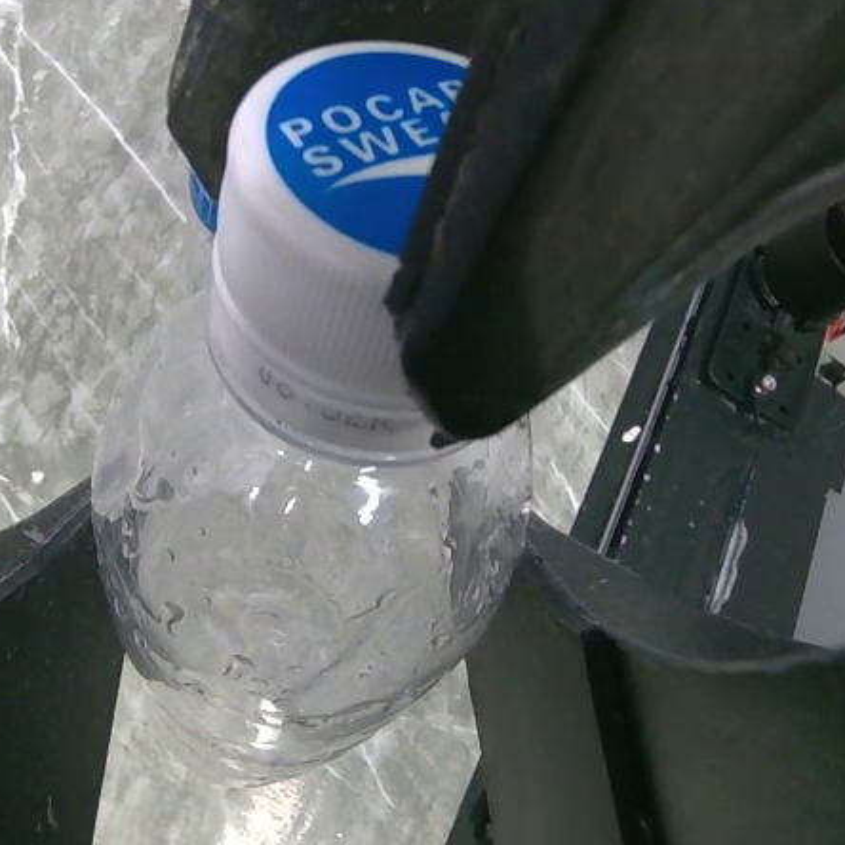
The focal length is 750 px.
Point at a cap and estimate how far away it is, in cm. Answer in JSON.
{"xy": [337, 132], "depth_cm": 6.0}
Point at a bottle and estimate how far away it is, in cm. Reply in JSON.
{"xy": [303, 560], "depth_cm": 9.2}
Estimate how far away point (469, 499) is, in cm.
9.7
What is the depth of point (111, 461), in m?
0.111
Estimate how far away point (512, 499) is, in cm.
10.5
